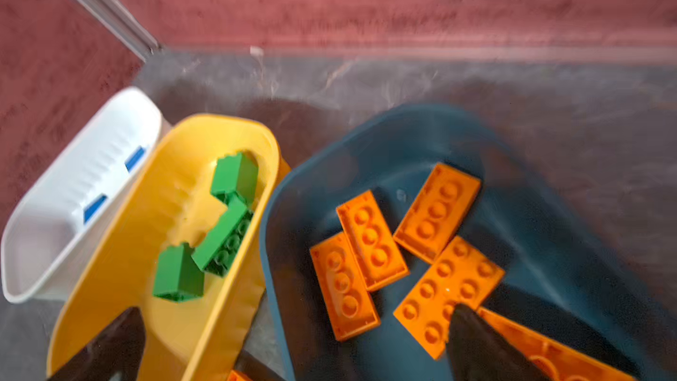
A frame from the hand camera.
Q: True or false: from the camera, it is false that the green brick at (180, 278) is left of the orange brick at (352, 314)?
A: false
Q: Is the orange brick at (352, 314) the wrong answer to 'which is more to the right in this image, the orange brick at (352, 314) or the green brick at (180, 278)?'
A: no
